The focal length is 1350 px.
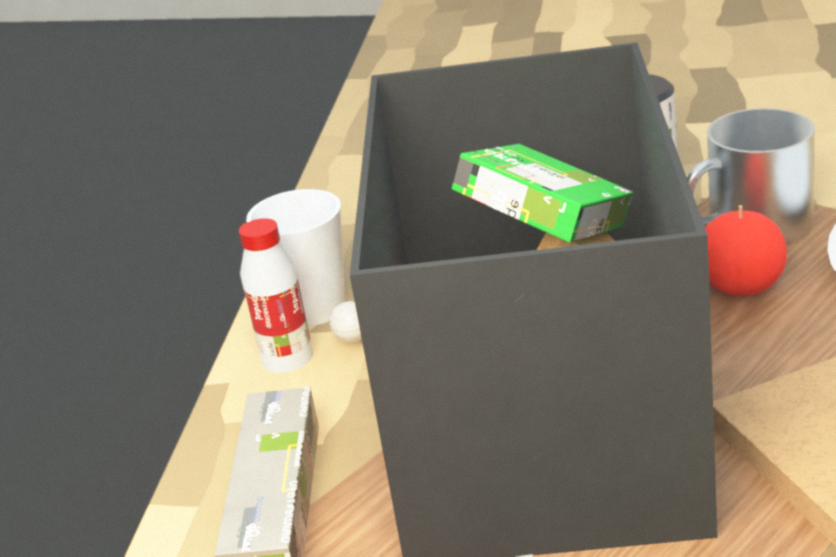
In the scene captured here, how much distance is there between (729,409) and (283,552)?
1.054 ft

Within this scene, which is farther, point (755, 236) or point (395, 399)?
point (755, 236)

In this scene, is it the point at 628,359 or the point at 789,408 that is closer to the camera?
the point at 628,359

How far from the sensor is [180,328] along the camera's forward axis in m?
2.465

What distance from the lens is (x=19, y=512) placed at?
2058mm

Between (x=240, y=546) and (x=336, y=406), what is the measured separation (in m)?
0.204

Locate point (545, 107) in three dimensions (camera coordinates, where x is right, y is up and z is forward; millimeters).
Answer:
(97, 130, 1023)

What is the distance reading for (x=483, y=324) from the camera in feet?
2.538

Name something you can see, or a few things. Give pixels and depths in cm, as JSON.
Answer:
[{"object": "cup", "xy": [310, 246], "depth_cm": 109.5}, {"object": "ball", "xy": [346, 323], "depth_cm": 108.9}]

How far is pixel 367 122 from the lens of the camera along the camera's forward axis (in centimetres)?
94.1

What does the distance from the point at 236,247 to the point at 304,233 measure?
1646 mm

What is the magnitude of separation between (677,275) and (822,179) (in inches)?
21.39

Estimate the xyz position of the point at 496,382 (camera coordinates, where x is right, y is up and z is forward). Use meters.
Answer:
(0.046, -0.061, 0.794)

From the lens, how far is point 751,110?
1176 mm

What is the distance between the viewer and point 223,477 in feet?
3.207

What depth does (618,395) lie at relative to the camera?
2.617 ft

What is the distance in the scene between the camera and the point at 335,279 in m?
1.131

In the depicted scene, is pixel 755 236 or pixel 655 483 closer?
pixel 655 483
